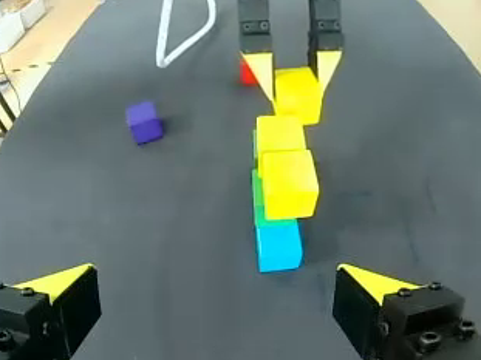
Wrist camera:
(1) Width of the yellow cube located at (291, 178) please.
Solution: 1.2 inches
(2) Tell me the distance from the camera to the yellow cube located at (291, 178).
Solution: 7.2 inches
